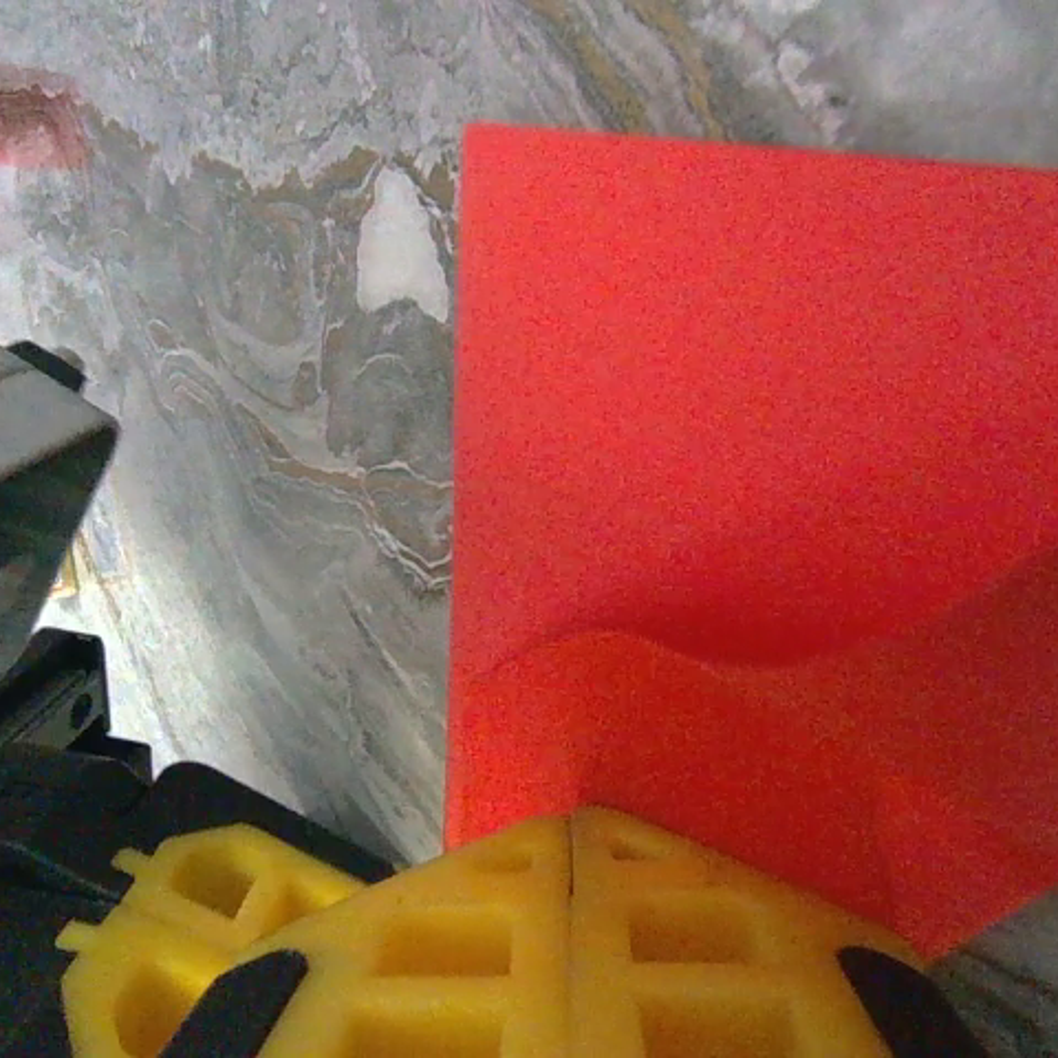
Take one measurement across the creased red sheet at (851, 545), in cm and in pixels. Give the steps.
Physical size ≈ 5.7 cm
Endpoints: (824, 893), (883, 160)
Size in the image = √((883 − 824)² + (893 − 160)²) = 735 px
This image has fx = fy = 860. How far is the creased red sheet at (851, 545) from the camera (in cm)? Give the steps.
Distance = focal length × physical size ÷ size in the image = 860 × 5.7 ÷ 735 = 6.7 cm
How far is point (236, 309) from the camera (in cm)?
14.7
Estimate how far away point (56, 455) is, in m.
0.082
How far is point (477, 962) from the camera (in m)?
0.072
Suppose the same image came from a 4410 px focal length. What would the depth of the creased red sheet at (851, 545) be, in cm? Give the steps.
Distance = focal length × physical size ÷ size in the image = 4410 × 5.7 ÷ 735 = 34.2 cm
